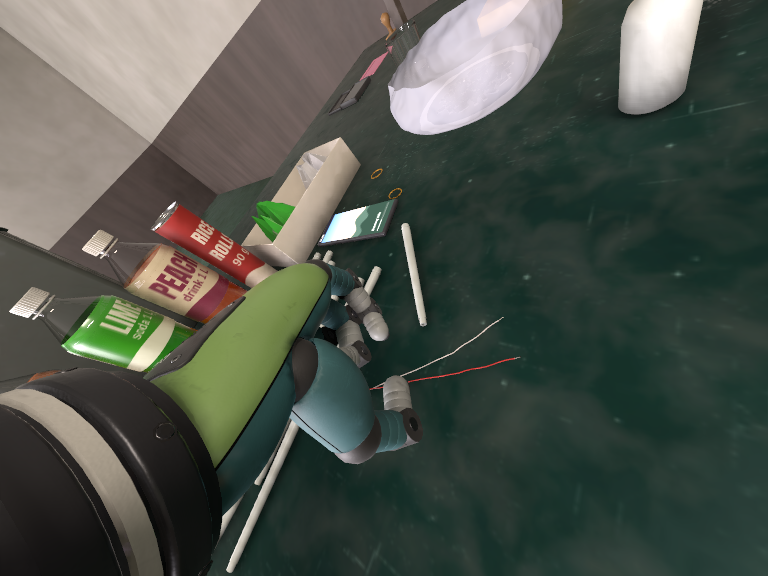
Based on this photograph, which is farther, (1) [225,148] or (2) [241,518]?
(1) [225,148]

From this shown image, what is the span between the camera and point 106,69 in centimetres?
326.9

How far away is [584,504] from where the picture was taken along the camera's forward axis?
17.1 centimetres

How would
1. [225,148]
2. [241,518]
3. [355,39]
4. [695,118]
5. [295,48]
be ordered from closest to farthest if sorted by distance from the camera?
[695,118]
[241,518]
[355,39]
[295,48]
[225,148]

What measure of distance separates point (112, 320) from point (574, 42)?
0.759m

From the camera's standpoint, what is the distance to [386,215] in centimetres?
43.6

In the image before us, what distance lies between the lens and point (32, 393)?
5.2cm

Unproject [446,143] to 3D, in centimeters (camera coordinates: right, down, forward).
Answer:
(10.5, -24.2, 46.4)

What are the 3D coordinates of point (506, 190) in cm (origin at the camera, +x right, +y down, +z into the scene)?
(14.9, -11.9, 33.8)

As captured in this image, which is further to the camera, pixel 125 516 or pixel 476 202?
pixel 476 202

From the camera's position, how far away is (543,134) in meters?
0.352

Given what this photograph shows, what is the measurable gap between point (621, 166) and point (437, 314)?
9.09 inches

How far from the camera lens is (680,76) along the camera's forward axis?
257 millimetres

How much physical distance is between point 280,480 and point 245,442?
301 mm

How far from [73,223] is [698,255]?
20.048ft

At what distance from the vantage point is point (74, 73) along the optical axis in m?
3.632

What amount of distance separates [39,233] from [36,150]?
1.093 m

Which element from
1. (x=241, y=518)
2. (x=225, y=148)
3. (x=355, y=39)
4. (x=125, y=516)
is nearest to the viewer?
(x=125, y=516)

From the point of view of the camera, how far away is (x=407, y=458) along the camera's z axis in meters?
0.242

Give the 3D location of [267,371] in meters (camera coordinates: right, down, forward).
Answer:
(-0.033, 0.024, 0.079)

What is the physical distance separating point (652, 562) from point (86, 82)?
6162 millimetres

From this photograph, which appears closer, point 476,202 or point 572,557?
point 572,557

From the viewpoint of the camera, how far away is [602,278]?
0.756 feet
